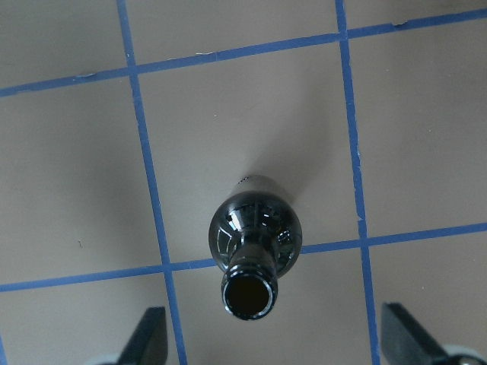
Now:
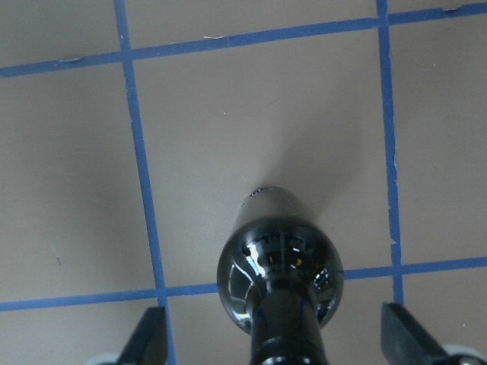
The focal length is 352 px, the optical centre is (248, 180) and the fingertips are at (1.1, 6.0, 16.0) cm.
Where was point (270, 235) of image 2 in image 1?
[247, 205]
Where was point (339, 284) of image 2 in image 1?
[298, 242]
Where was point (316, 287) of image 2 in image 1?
[278, 241]
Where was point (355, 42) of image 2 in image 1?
[321, 53]
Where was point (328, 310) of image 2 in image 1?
[288, 260]
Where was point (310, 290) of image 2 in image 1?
[273, 242]
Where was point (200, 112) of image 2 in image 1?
[195, 115]
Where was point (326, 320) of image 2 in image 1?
[287, 268]
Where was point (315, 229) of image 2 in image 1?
[285, 203]
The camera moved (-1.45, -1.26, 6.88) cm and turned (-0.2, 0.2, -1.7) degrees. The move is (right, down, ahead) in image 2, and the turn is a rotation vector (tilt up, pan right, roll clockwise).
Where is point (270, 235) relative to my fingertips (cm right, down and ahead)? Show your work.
In image 1: (247, 205)
Lens distortion: small
With the camera's turn undone = (247, 205) rotated by (0.2, -0.2, 1.7) degrees = (245, 204)
Disparity in y = 204 - 235 = -31 px
Pixels from centre = 204 - 180 = 24 px
Depth = (focal length * move down - pixels from centre * move ahead) / disparity = (352 * (-1.26) - 24 * 6.88) / (-31) = (-443.52 - 165.12) / (-31) = -608.64 / (-31) = 19.6 cm
Right of the camera = (x - centre x) * depth / focal length = (270 - 248) * 19.6 / 352 = 1.2 cm
Down from the camera = (y - centre y) * depth / focal length = (235 - 180) * 19.6 / 352 = 3.1 cm
Offset = (right, down, depth) - fingertips = (1.2, 3.1, 19.6) - (1.1, 6.0, 16.0) = (0.1, -2.9, 3.6) cm
Would closing now pinch that exact spot? no
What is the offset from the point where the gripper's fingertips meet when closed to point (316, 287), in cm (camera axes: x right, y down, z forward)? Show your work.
In image 1: (278, 241)
Lens distortion: small
With the camera's turn undone = (278, 241) rotated by (0.2, -0.2, 1.7) degrees = (275, 241)
Disparity in y = 241 - 287 = -46 px
Pixels from centre = 241 - 180 = 61 px
Depth = (focal length * move down - pixels from centre * move ahead) / disparity = (352 * (-1.26) - 61 * 6.88) / (-46) = (-443.52 - 419.68) / (-46) = -863.2 / (-46) = 18.8 cm
Right of the camera = (x - centre x) * depth / focal length = (316 - 248) * 18.8 / 352 = 3.6 cm
Down from the camera = (y - centre y) * depth / focal length = (287 - 180) * 18.8 / 352 = 5.7 cm
Offset = (right, down, depth) - fingertips = (3.6, 5.7, 18.8) - (1.1, 6.0, 16.0) = (2.5, -0.3, 2.8) cm
Would closing now pinch that exact spot? no
